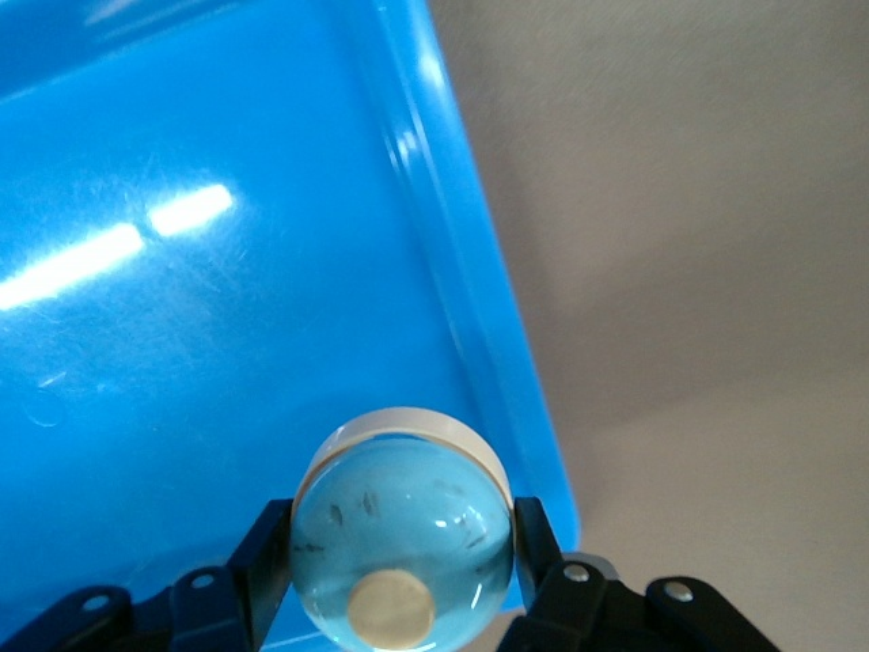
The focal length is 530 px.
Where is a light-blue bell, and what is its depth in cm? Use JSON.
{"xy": [403, 542], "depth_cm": 12.0}
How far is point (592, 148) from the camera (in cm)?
18.6
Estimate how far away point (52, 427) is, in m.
0.22
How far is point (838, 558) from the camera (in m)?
0.24
